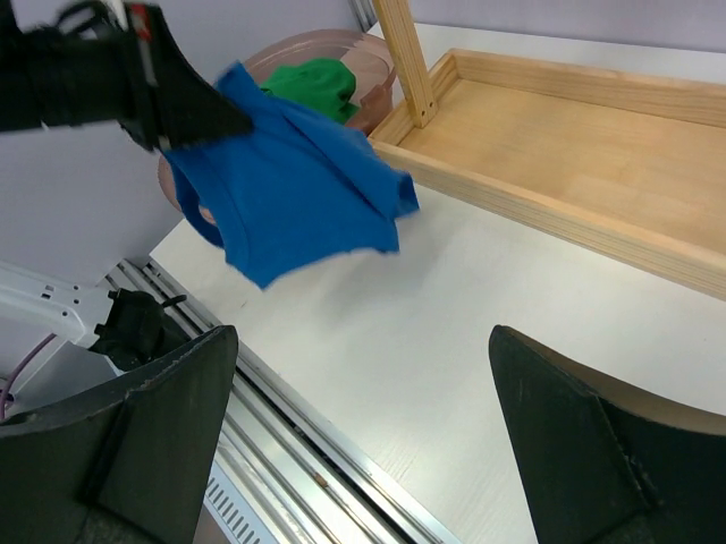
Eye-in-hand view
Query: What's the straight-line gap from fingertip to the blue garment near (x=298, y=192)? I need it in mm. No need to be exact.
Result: The gap is 274 mm.
